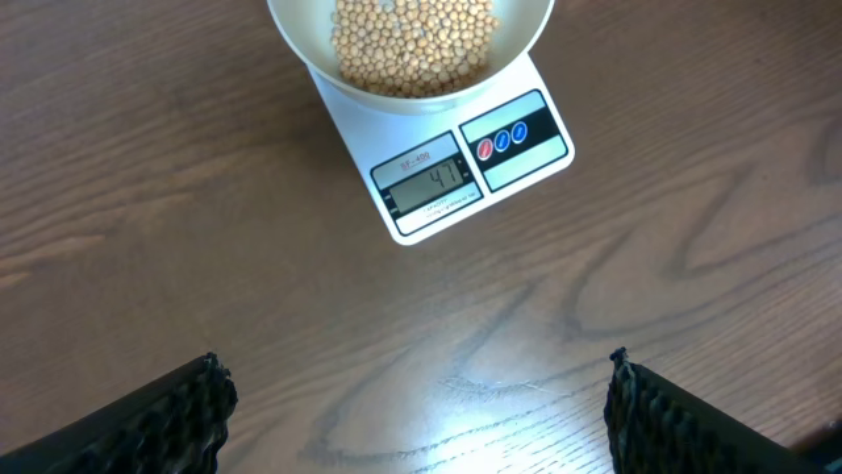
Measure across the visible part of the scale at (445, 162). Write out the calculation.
True span: about 14.9 cm
Edges: (355, 161), (535, 71)
Span in the image = sqrt((535 - 355)^2 + (161 - 71)^2) = 201 px
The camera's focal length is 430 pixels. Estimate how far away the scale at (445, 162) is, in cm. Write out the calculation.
Depth = focal length * true span / span in the image = 430 * 14.9 / 201 = 31.9 cm
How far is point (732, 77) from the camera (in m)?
0.343
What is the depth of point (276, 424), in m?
0.311
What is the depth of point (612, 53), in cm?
34.3
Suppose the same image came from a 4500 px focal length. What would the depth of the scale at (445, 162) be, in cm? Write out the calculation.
Depth = focal length * true span / span in the image = 4500 * 14.9 / 201 = 333.6 cm
